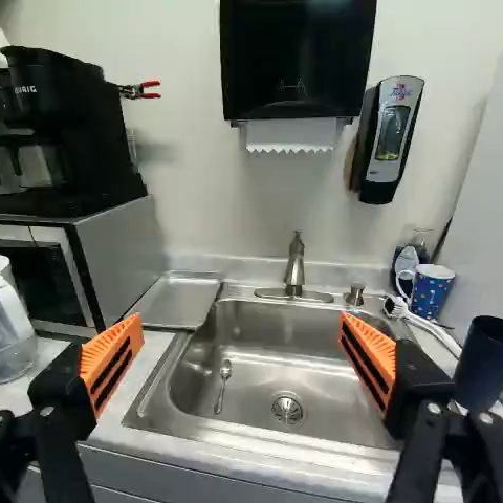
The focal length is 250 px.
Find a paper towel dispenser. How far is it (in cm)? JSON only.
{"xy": [297, 63], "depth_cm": 48.2}
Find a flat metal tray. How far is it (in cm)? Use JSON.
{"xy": [178, 302], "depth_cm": 79.2}
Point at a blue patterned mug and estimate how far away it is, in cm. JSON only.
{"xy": [430, 292], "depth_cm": 67.0}
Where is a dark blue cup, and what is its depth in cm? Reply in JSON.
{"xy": [493, 362], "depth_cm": 41.3}
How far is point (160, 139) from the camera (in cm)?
80.1
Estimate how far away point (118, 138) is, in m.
0.667
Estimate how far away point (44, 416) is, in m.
0.101
